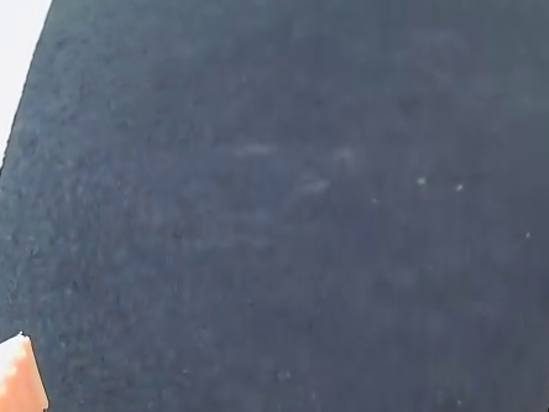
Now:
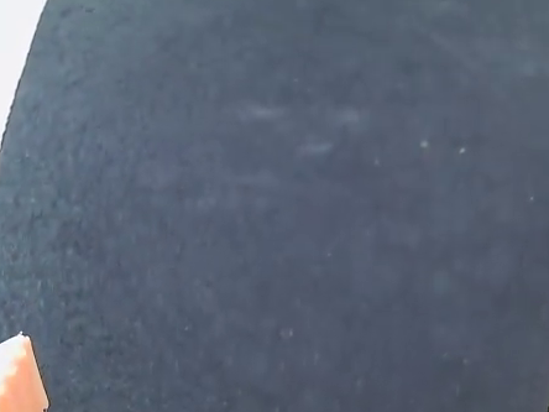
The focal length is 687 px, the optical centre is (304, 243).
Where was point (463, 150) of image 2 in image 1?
[459, 187]
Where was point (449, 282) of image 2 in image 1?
[444, 322]
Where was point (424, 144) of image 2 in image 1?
[421, 181]
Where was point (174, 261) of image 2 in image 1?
[172, 302]
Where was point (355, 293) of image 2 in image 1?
[351, 334]
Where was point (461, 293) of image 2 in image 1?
[456, 333]
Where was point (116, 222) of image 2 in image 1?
[114, 261]
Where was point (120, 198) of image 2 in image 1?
[118, 237]
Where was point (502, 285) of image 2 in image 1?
[497, 324]
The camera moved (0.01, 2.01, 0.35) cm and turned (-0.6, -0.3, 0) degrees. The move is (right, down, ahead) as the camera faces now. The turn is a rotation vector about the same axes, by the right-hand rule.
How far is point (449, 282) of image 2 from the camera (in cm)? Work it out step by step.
Match in image 1: (444, 322)
Lens distortion: small
Corrected for the turn = (444, 322) rotated by (0.6, 0.3, 0) degrees = (448, 315)
Shift in y = 315 − 282 = 33 px
Pixels from centre = 315 − 243 = 72 px
Depth = (focal length × move down − pixels from centre × move ahead) / shift = (687 × 2.01 − 72 × 0.35) / 33 = (1380.87 − 25.2) / 33 = 1355.67 / 33 = 41.1 cm
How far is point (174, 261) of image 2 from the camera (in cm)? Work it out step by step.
Match in image 1: (172, 302)
Lens distortion: small
Corrected for the turn = (172, 302) rotated by (0.6, 0.3, 0) degrees = (176, 295)
Shift in y = 295 − 261 = 34 px
Pixels from centre = 295 − 243 = 52 px
Depth = (focal length × move down − pixels from centre × move ahead) / shift = (687 × 2.01 − 52 × 0.35) / 34 = (1380.87 − 18.2) / 34 = 1362.67 / 34 = 40.1 cm
